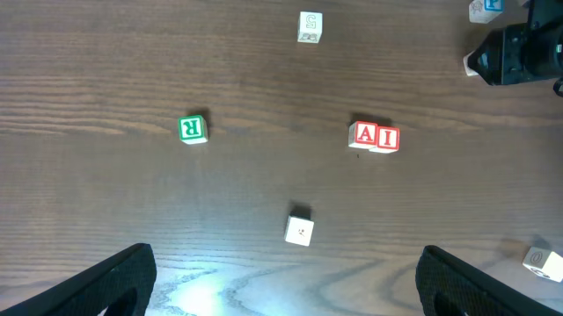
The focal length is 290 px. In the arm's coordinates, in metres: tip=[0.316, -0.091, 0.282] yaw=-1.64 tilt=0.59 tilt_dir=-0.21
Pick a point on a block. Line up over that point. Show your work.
Block: pixel (310, 33)
Where the gripper would land: (261, 210)
Gap right in the picture ≈ 0.060 m
Gap up in the picture ≈ 0.239 m
Picture right, in the arm's axes = (cos(yaw), sin(yaw)) = (cos(-1.64), sin(-1.64)) = (-0.069, -0.998)
Picture up, in the arm's axes = (-sin(yaw), cos(yaw)) = (0.998, -0.069)
Move = gap right × picture right + gap up × picture up = 0.060 × (-0.069, -0.998) + 0.239 × (0.998, -0.069) = (0.234, -0.076) m
Goal = tip + move = (0.316, -0.091) + (0.234, -0.076) = (0.550, -0.167) m
Distance to move = √(0.234² + (-0.076)²) = 0.246 m
Lined up to begin with (within 0.02 m)? 0.246 ≥ 0.02, so no
